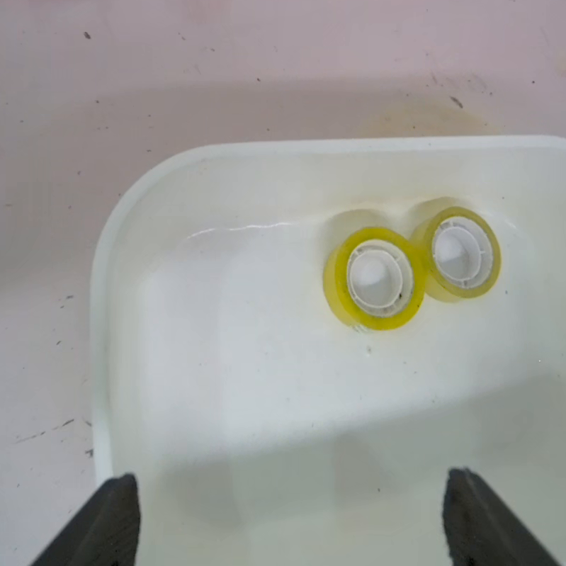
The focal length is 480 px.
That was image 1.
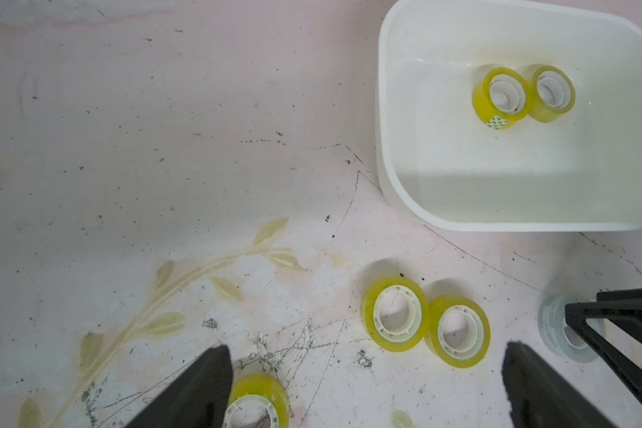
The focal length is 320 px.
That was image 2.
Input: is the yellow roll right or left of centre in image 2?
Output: Right.
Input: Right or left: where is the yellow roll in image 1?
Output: Right.
